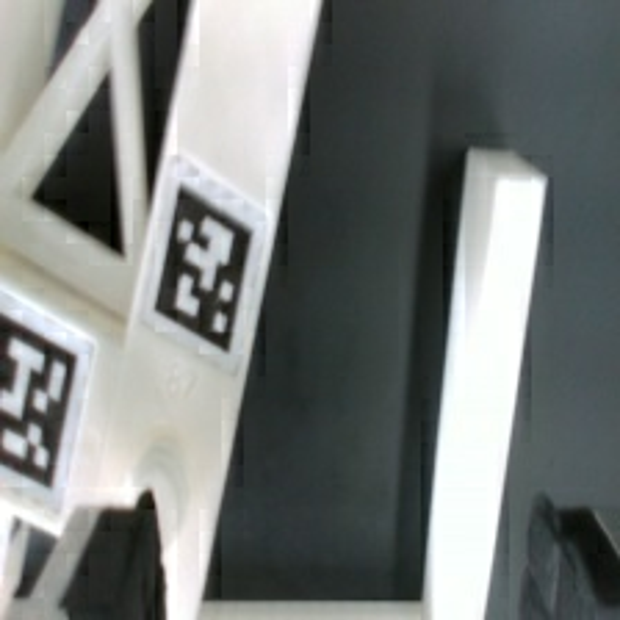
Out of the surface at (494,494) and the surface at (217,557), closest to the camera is the surface at (494,494).
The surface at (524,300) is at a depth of 18.7 cm.
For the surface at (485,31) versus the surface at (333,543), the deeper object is the surface at (333,543).
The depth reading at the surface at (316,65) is 18.8 cm.
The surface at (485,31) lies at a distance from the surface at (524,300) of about 6.7 cm.
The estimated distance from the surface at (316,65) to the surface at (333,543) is 14.4 cm.
